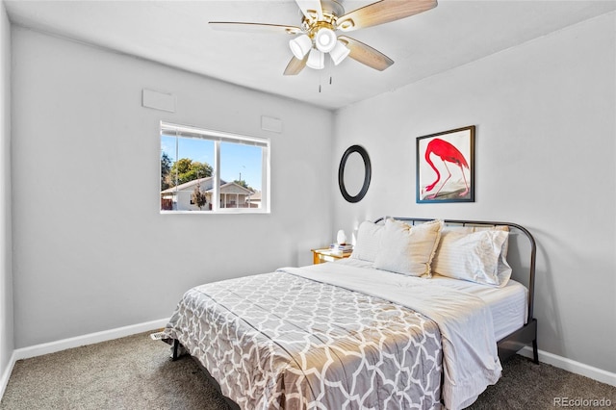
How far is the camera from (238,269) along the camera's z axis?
3.61 m

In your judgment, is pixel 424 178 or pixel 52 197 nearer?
pixel 52 197

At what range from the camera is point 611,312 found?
2189 mm

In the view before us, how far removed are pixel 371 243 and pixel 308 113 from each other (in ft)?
6.55

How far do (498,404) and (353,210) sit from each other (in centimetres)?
256

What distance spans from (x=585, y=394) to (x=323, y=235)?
9.57 ft

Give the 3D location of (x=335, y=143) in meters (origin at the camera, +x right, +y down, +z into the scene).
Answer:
(0.38, -0.85, 4.45)

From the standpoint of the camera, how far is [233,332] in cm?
166

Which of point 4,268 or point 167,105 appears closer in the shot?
point 4,268

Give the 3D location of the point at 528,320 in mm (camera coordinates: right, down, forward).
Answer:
(1657, 863, 2406)

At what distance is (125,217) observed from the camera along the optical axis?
2893 mm

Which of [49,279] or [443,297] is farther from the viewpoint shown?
[49,279]

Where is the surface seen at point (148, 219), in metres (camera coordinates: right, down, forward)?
(-1.50, 0.14, 3.02)

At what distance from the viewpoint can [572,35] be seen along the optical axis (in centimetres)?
236

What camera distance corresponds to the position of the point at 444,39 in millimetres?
2543

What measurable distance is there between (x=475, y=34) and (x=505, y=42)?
340mm

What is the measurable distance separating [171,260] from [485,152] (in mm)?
3097

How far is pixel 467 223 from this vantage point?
2936 millimetres

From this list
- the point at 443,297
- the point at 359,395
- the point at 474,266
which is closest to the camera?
the point at 359,395

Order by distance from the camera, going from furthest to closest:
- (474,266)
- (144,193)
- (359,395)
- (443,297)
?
(144,193) → (474,266) → (443,297) → (359,395)

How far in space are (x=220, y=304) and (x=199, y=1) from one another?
195 centimetres

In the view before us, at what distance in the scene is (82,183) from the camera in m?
2.69

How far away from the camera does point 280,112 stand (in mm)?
3943
